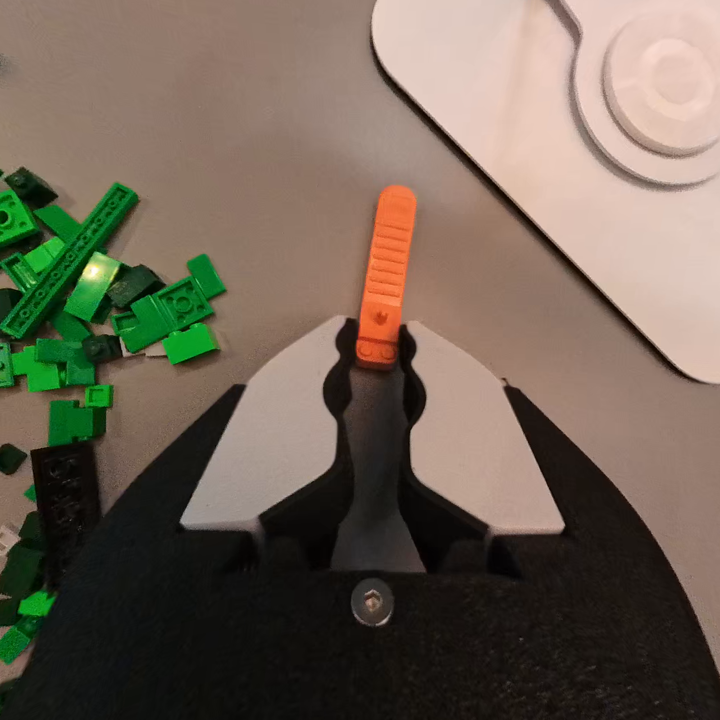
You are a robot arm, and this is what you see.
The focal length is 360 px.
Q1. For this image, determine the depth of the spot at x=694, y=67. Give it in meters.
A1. 0.146 m

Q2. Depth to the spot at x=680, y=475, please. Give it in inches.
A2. 6.0 in

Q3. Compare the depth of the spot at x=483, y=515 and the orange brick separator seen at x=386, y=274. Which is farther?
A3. the orange brick separator seen at x=386, y=274

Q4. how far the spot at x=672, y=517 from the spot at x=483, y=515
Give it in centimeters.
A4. 14.8 cm

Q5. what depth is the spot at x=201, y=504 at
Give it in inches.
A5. 2.7 in

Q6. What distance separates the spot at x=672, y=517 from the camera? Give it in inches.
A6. 6.0 in

